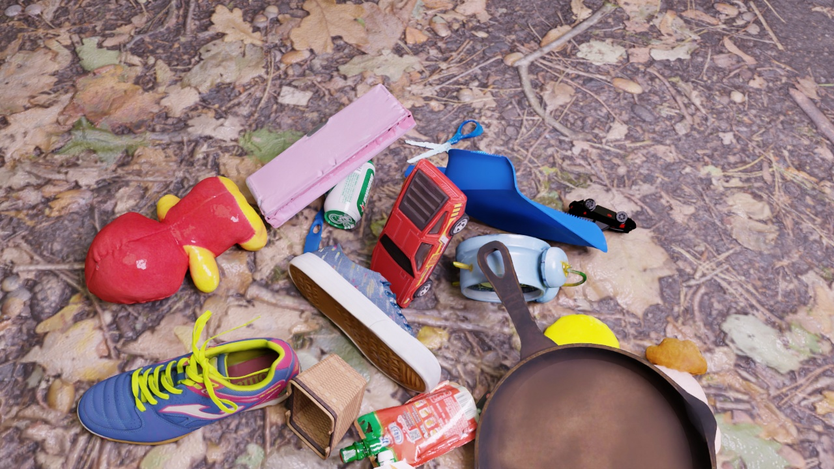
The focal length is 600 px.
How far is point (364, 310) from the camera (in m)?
0.669
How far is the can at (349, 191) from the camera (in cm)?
81.1
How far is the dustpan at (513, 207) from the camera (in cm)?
76.0
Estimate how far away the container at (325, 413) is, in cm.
63.9
